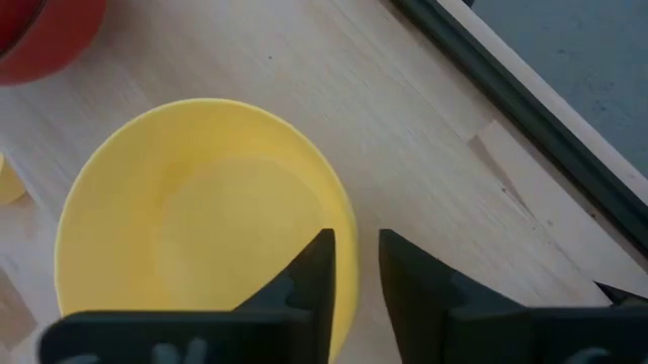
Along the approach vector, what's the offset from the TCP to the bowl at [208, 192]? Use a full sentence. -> Along the gripper's pointing direction, the bowl at [208, 192] lies ahead of the fingertips by 5.2 cm.
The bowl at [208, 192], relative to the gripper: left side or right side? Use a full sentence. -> Compared with the jaws, the bowl at [208, 192] is off to the left.
